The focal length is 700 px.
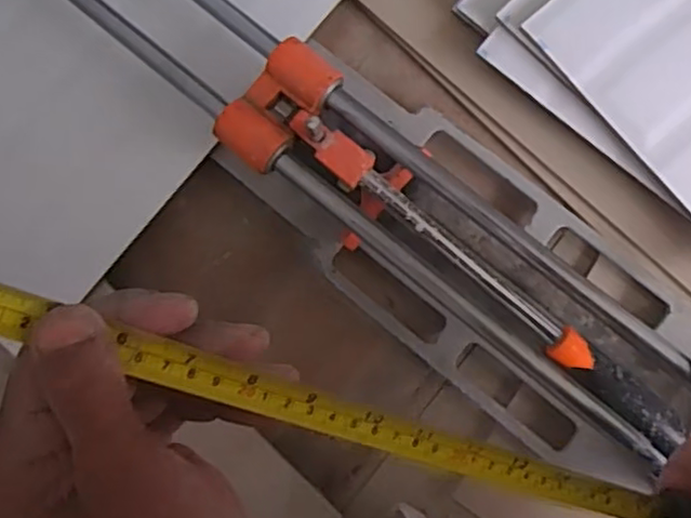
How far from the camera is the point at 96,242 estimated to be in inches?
22.04

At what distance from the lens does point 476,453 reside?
31.5cm

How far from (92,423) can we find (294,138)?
0.261m

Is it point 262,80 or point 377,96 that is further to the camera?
point 377,96

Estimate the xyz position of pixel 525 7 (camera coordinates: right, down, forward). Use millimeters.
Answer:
(128, -181, 474)

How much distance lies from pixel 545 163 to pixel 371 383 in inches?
8.22

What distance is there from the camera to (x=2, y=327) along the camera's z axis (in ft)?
0.800

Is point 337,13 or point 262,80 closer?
point 262,80

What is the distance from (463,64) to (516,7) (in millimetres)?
60

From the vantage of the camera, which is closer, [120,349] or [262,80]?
[120,349]

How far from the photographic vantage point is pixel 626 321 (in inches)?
17.39

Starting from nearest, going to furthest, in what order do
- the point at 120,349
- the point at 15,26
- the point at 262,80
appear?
the point at 120,349, the point at 262,80, the point at 15,26

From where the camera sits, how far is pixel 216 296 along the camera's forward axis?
0.547 m

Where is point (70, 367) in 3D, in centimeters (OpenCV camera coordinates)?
(-8.9, 3.3, 23.8)

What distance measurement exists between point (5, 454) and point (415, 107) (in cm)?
37.4

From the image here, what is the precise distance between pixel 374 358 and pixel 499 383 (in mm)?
93

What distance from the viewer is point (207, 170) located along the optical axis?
51.9 cm

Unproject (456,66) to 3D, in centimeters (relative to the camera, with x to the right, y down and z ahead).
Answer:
(8.6, -14.9, 51.7)

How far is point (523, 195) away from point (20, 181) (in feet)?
1.251

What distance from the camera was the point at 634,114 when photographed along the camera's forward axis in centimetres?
46.1

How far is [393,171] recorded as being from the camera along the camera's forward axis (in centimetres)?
48.8

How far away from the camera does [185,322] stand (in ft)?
0.851

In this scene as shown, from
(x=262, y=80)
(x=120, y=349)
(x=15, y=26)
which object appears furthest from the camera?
(x=15, y=26)
